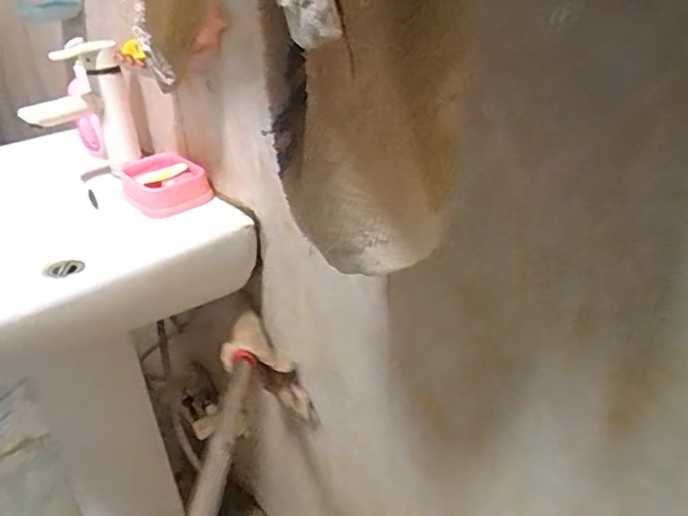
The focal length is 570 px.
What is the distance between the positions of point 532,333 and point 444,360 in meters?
0.130

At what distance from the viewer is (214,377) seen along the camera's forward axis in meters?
1.132

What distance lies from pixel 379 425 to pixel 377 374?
0.291ft

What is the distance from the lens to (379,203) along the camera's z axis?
32.7 cm

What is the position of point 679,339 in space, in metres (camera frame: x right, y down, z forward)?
(0.214, 0.052, 0.364)

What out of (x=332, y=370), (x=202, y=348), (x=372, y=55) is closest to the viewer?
(x=372, y=55)

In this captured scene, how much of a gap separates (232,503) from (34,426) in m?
0.677

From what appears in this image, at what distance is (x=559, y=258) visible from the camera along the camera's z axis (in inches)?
15.84

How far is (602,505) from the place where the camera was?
47.7cm

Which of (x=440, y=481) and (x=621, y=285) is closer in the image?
(x=621, y=285)

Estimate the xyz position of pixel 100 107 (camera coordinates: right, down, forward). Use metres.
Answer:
(-0.357, -0.221, 0.839)

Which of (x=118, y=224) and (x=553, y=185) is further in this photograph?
(x=118, y=224)

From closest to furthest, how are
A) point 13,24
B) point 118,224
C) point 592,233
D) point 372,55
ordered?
point 372,55, point 592,233, point 118,224, point 13,24

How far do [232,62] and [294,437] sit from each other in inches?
23.37

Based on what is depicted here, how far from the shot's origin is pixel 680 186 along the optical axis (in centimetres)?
32.9

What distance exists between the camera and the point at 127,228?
0.931 metres

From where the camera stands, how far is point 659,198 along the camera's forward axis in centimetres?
34.0

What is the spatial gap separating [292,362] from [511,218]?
0.474m

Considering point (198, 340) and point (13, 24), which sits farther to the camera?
point (13, 24)

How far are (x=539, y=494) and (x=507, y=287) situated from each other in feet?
0.740

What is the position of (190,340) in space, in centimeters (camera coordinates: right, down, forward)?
(-30.3, 16.4, 112.8)

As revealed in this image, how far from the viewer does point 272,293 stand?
2.572 ft

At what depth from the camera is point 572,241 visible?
0.390 m
